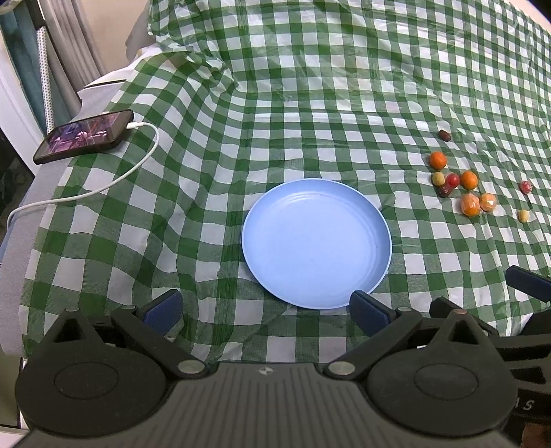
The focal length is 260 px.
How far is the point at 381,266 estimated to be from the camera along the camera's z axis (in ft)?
0.984

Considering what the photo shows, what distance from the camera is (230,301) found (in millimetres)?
295

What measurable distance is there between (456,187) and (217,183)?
1.447 feet

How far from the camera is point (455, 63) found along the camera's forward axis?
42.7 cm

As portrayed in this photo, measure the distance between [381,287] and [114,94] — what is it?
49.8 centimetres

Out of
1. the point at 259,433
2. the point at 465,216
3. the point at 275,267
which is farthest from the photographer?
the point at 465,216

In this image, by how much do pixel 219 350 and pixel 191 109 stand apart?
15.54 inches

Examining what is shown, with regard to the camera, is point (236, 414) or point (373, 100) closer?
point (236, 414)

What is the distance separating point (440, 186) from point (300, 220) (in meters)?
0.271

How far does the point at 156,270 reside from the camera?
269 mm

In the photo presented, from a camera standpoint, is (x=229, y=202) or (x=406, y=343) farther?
(x=229, y=202)

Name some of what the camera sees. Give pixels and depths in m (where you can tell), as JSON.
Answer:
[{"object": "white charging cable", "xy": [113, 181]}, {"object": "empty light-blue plate", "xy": [316, 241], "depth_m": 0.344}, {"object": "phone", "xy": [84, 136], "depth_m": 0.257}]

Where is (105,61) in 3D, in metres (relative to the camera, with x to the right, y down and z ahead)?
(-0.615, -0.636, 0.665)

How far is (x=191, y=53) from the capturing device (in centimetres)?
38.4

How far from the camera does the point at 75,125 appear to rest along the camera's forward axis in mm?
273

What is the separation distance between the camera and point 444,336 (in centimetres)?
6.5

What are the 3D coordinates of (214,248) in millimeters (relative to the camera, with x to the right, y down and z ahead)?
(-72, 26, 342)

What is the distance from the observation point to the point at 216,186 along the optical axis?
399mm
